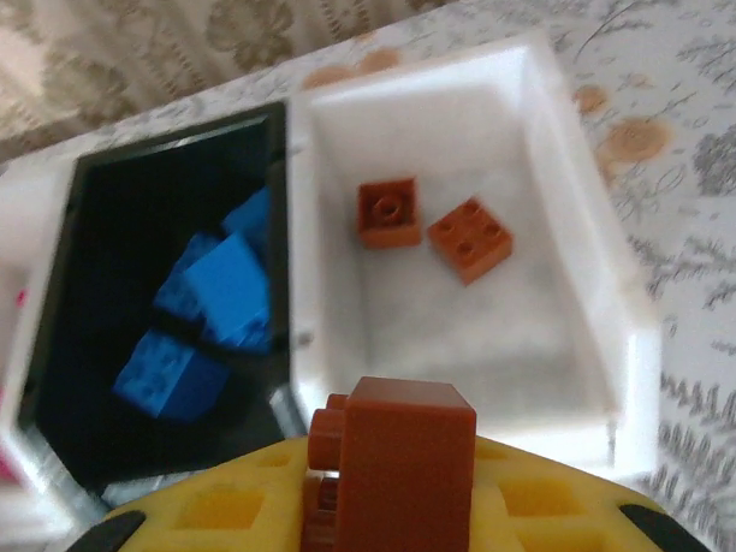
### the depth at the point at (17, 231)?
About 28.3 centimetres.

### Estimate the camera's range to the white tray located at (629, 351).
About 14.9 centimetres.

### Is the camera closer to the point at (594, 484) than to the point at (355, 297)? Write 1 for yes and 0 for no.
1

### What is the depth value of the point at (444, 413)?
About 6.4 centimetres.

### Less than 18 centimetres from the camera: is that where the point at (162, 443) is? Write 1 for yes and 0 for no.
0

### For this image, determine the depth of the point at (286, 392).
About 16.6 centimetres.

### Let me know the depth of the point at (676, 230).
About 23.0 centimetres.

